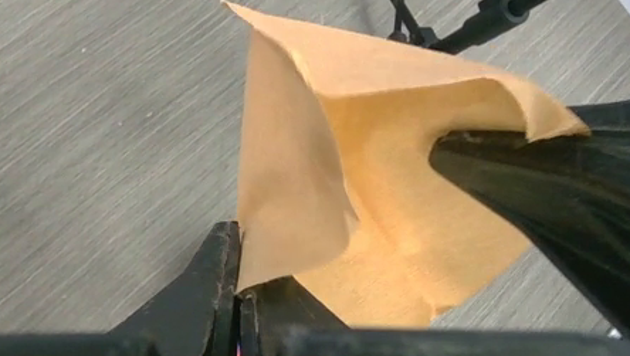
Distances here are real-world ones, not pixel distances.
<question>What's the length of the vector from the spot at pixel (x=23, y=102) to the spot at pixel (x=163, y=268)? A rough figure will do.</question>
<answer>Roughly 0.15 metres.</answer>
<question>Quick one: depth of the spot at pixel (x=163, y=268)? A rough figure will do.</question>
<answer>0.42 metres.</answer>
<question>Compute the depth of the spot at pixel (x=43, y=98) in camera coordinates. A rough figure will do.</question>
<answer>Approximately 0.40 metres.</answer>
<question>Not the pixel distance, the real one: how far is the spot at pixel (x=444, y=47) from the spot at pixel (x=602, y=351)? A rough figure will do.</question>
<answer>Roughly 0.40 metres in a straight line.</answer>
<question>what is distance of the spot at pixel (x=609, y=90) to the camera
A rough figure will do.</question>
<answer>Around 0.58 metres.</answer>
